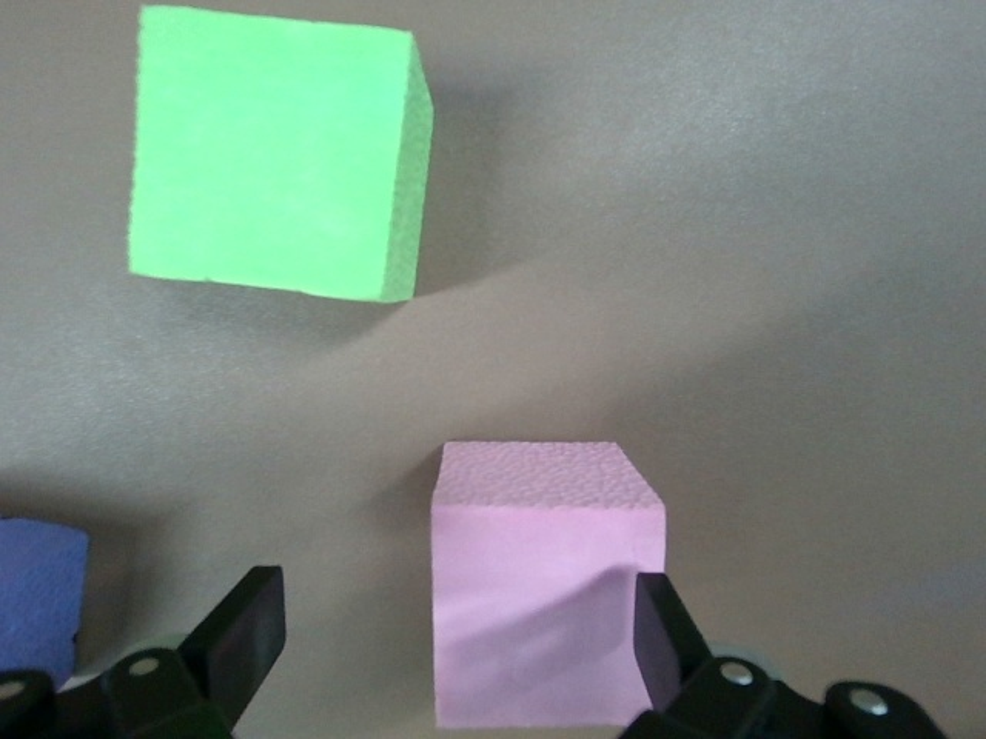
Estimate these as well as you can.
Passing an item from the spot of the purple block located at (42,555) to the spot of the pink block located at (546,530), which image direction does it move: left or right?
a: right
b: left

a

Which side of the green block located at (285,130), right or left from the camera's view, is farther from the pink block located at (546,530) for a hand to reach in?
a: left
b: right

a

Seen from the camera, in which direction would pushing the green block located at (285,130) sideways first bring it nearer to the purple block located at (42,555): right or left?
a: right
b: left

b

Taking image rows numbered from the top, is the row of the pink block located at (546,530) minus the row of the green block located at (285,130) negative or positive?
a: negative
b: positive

b

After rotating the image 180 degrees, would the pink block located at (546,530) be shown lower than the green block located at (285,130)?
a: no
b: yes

a

